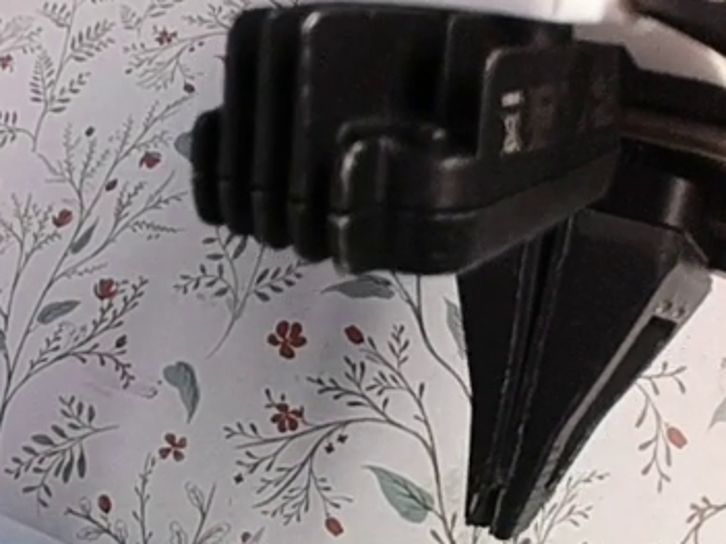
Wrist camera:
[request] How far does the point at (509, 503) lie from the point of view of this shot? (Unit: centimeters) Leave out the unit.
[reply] 14.9
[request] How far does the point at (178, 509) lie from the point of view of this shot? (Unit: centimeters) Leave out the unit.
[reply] 27.1
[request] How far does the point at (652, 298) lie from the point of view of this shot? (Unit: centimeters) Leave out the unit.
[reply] 12.3
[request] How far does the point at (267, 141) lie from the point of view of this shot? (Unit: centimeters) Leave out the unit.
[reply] 6.4
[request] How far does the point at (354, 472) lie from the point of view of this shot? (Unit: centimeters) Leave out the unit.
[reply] 27.7
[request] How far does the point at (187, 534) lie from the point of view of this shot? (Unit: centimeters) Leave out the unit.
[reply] 26.6
